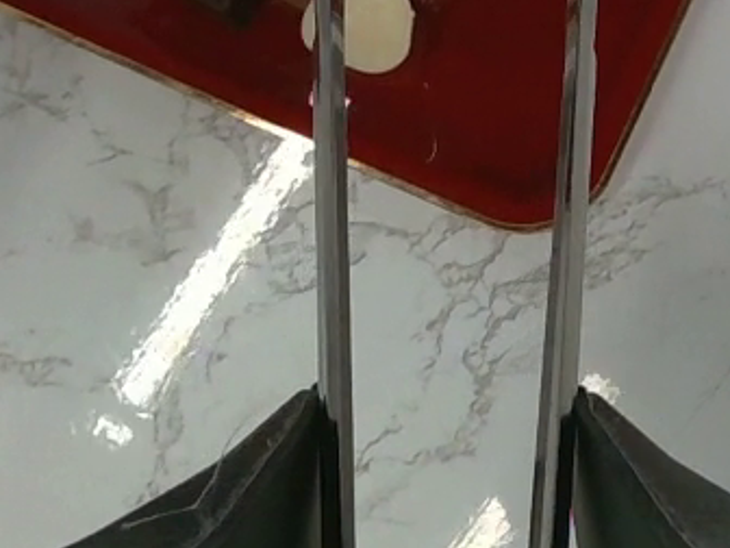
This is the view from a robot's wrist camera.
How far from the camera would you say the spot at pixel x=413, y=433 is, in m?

0.295 m from the camera.

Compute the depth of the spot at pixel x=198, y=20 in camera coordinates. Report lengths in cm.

29.1 cm.

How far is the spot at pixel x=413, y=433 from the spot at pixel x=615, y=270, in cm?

Best guess: 8.9 cm.

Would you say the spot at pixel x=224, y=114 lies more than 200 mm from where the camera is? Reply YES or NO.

YES

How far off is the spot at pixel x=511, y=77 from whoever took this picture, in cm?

Estimated at 27.7 cm.

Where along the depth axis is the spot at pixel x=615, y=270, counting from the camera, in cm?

Close to 27.8 cm.

